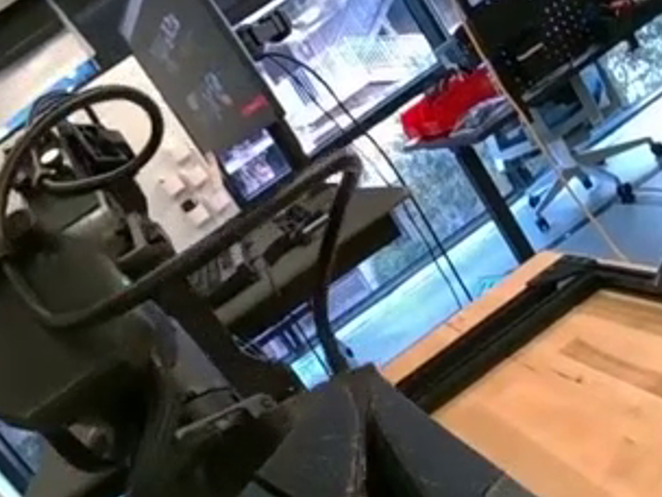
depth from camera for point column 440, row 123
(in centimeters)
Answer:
280.5 cm
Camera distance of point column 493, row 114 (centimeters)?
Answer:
250.4 cm
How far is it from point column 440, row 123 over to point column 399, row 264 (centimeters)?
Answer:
97.4 cm
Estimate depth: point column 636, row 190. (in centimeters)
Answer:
327.8 cm
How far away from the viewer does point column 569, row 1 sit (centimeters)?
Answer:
236.0 cm
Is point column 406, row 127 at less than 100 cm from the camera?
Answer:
no
